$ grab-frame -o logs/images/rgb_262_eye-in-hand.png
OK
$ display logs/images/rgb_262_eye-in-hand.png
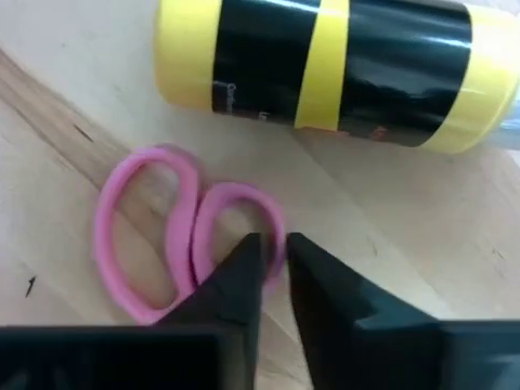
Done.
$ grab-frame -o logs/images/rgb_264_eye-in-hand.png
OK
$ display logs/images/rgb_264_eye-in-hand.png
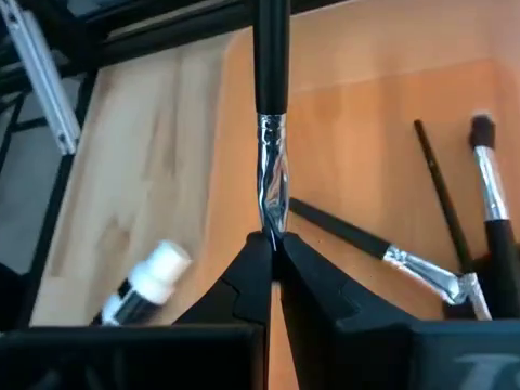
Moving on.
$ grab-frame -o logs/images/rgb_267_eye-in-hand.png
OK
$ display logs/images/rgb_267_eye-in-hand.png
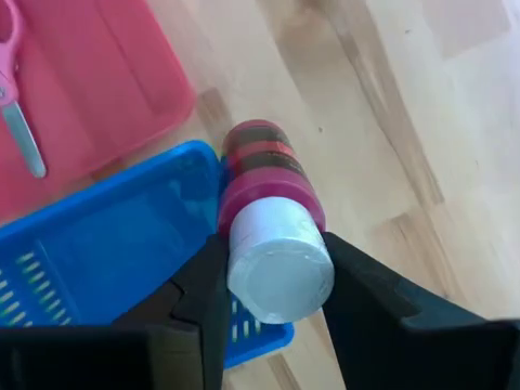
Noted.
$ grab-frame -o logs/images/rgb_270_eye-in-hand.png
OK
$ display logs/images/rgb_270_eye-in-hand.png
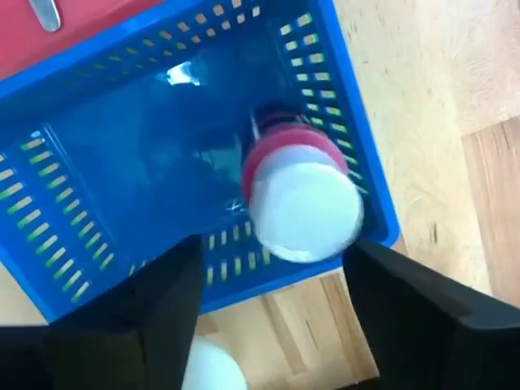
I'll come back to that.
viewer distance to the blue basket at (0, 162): 5.7 inches
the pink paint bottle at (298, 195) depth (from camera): 3.3 inches
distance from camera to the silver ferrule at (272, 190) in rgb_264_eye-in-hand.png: 3.8 inches
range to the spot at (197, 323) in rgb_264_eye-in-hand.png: 2.2 inches
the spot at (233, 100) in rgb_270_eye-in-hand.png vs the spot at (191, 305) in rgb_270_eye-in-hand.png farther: the spot at (233, 100) in rgb_270_eye-in-hand.png
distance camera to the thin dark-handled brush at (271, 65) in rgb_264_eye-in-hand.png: 3.5 inches
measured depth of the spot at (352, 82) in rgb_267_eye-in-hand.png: 8.7 inches
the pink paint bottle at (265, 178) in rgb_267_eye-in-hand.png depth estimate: 4.2 inches
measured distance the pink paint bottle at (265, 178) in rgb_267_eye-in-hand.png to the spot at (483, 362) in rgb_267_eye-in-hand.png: 2.9 inches
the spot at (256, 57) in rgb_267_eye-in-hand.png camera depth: 8.6 inches
